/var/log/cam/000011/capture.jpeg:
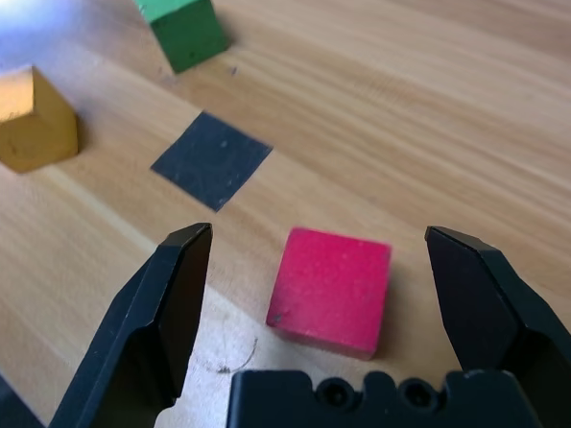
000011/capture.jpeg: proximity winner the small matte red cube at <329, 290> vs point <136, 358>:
point <136, 358>
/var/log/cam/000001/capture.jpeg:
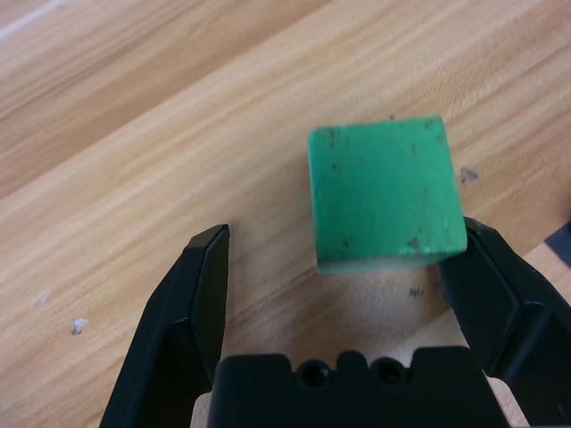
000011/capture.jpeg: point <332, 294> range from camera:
137 millimetres
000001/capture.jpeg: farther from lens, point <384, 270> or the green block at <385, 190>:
point <384, 270>
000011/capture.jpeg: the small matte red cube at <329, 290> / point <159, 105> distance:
179 millimetres
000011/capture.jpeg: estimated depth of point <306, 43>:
254 millimetres
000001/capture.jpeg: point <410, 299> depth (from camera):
126 millimetres
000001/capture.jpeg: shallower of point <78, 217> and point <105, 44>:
point <78, 217>
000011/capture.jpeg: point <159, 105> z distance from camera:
249 millimetres
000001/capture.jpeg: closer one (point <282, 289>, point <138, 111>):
point <282, 289>
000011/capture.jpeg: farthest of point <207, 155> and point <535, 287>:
point <207, 155>
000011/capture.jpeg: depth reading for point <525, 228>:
174 millimetres
